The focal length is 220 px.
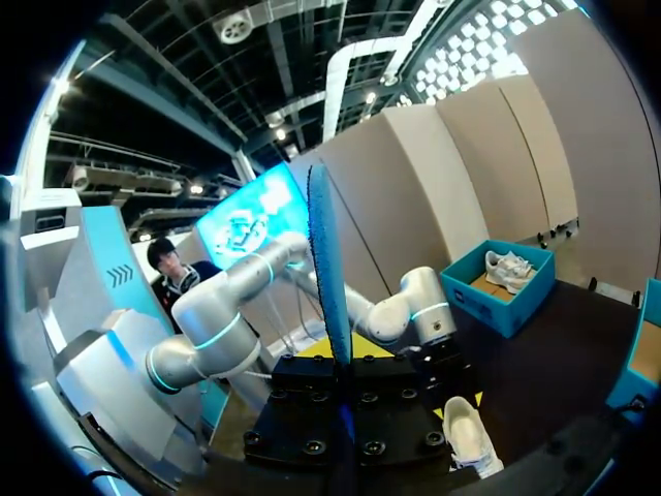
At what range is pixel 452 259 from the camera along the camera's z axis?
5.981ft

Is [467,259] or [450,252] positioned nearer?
[467,259]

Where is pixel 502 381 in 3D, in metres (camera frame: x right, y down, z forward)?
(0.409, 0.331, 0.381)

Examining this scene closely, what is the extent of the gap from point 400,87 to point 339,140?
5.171 metres

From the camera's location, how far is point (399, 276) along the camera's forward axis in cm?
210.3

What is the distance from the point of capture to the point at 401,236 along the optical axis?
192.4cm

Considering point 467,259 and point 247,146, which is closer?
point 467,259

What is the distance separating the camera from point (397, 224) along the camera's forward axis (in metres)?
1.896

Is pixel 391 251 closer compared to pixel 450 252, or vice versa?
pixel 450 252

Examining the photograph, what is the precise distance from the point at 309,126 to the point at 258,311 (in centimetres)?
643.6

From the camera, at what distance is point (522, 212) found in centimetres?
160.1

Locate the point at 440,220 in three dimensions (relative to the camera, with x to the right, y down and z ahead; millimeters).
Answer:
(825, -291, 1738)

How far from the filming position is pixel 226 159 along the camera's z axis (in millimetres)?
5487

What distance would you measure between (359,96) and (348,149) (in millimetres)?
4983

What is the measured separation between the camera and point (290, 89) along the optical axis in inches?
164.35

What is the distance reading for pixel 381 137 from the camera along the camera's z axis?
5.297 feet

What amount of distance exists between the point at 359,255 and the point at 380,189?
26.16 inches

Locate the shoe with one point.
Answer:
(470, 433)
